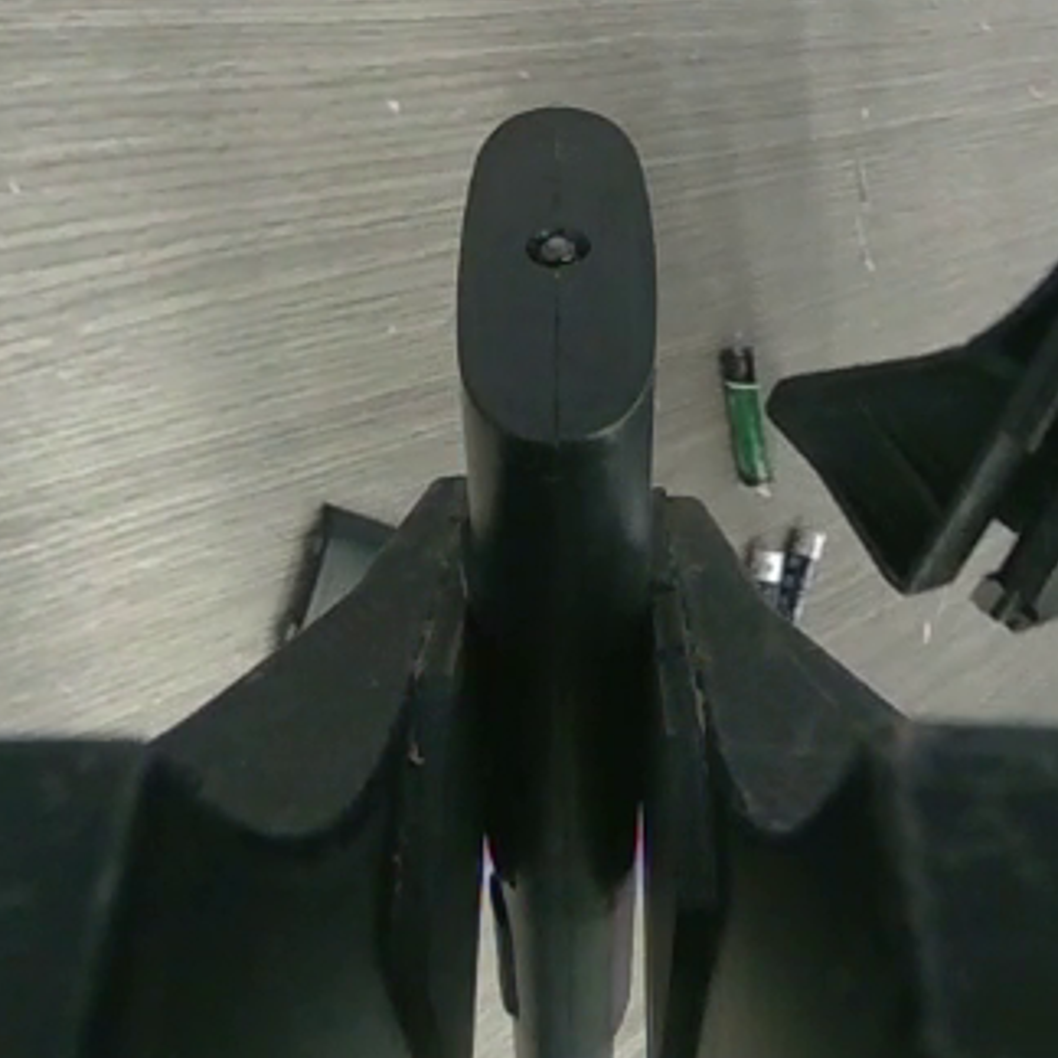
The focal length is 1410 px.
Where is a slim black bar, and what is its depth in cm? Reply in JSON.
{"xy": [556, 256], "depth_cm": 10.4}
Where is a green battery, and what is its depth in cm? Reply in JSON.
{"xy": [749, 442], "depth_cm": 43.3}
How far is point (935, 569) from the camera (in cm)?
35.4
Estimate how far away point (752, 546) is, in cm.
44.2
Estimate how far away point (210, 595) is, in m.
0.302
